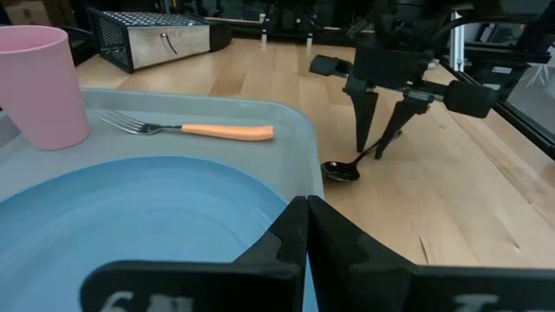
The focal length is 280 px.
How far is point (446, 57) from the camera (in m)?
0.670
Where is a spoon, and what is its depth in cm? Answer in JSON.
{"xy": [342, 172], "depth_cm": 30.0}
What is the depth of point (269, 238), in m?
0.069
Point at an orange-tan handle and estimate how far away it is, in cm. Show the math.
Pixel: (244, 133)
Opposite edges: (182, 131), (273, 133)
Apparent span = √((273 − 182)² + (133 − 131)²) = 91 px
True span ≈ 11.1 cm
Depth = focal length × true span / apparent span = 280 × 11.1 / 91 = 34.2 cm
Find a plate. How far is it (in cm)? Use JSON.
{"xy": [176, 208], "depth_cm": 24.6}
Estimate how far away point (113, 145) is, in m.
0.313
